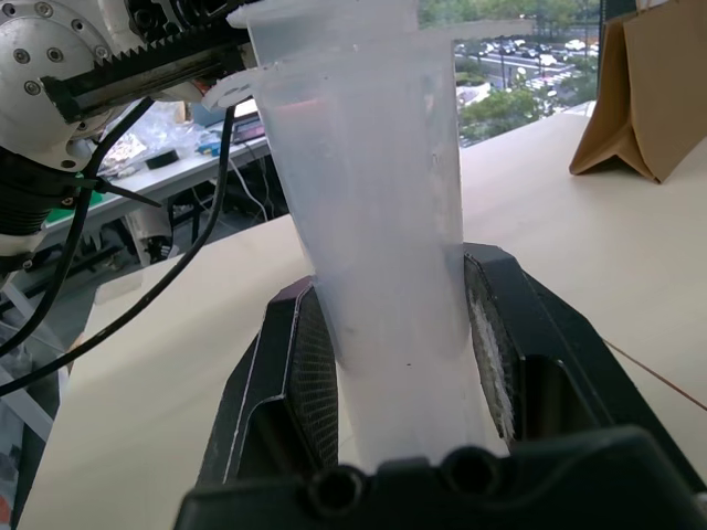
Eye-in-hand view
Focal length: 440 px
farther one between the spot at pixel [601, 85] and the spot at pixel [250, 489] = The spot at pixel [601, 85].
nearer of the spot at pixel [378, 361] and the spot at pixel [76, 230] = The spot at pixel [378, 361].
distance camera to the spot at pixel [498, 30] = 77 mm.
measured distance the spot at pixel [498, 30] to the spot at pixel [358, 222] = 42 mm.
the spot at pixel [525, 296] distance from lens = 71 mm.
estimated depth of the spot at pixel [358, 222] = 83 mm.
